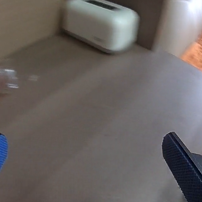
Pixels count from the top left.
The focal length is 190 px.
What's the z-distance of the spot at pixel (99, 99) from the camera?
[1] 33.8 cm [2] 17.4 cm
1
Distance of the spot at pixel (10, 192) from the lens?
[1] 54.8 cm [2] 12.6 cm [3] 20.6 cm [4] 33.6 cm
3
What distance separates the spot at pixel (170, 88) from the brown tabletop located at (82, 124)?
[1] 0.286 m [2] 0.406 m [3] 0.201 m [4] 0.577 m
3
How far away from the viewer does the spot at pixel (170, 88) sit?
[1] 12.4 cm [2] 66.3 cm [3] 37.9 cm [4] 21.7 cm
3
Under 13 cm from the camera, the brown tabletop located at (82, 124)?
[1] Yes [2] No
2
